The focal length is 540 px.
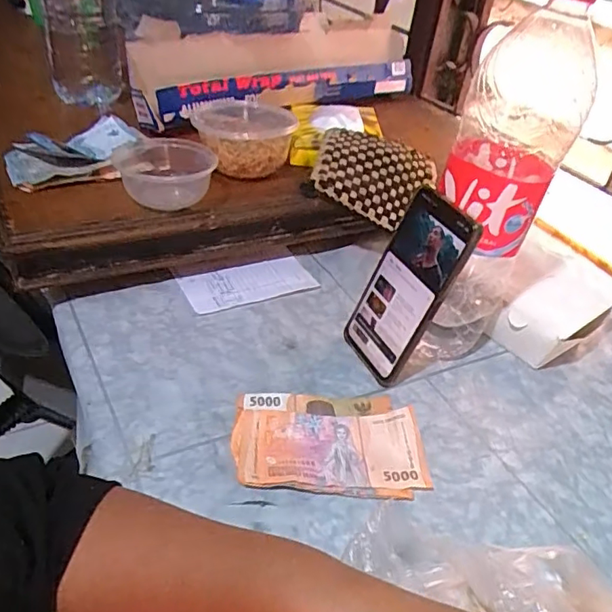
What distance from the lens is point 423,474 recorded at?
0.415 meters

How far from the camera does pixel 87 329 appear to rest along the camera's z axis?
1.652ft

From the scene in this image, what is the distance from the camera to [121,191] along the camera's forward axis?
1.849 ft

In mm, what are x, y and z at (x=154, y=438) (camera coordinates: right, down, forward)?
(-116, 101, 417)

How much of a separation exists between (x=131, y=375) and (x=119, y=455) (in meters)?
0.081

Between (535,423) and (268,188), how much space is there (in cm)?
35.7

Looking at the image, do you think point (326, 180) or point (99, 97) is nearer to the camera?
point (326, 180)

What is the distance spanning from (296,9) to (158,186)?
15.29 inches

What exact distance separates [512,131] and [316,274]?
0.256 m

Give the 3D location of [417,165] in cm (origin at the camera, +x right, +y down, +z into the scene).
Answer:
(13.3, -16.7, 65.0)

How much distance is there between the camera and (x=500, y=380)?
51.4 centimetres

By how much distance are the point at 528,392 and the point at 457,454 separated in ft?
0.368

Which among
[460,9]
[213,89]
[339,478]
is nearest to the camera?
[339,478]

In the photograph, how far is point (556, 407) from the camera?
1.618 ft

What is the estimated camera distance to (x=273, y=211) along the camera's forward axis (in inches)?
23.09

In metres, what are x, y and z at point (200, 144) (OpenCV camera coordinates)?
(-0.109, -0.167, 0.567)

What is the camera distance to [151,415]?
0.436 metres

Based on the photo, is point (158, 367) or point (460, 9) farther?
point (460, 9)

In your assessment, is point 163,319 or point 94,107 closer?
point 163,319

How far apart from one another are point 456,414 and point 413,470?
0.276 feet

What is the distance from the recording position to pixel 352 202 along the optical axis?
60.8 centimetres

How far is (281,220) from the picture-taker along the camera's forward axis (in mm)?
602

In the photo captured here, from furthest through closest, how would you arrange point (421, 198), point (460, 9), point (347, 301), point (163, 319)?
1. point (460, 9)
2. point (347, 301)
3. point (163, 319)
4. point (421, 198)
